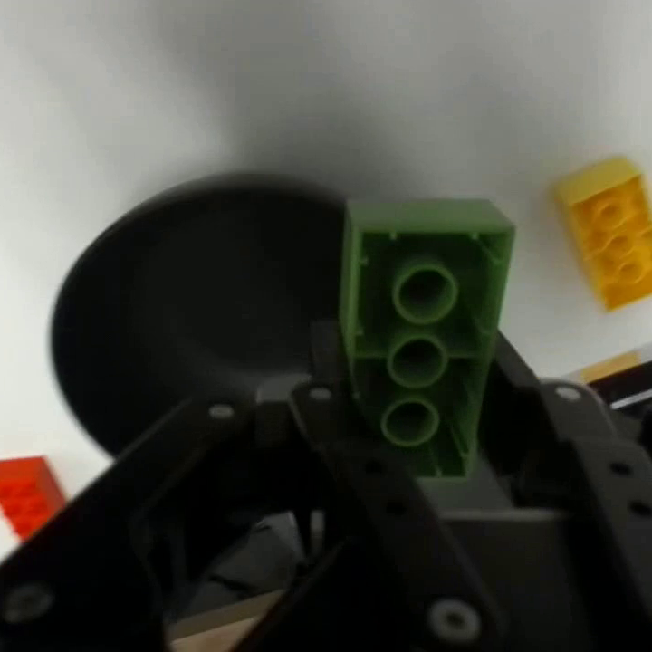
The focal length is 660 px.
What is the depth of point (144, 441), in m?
0.110
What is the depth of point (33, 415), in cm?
37.8
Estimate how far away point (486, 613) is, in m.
0.069
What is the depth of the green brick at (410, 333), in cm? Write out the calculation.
True size: about 3.4 cm
Opposite edges: (341, 326), (493, 342)
Apparent size = sqrt((493 - 341)^2 + (342 - 326)^2) = 153 px
Depth = focal length * true size / apparent size = 660 * 3.4 / 153 = 14.7 cm
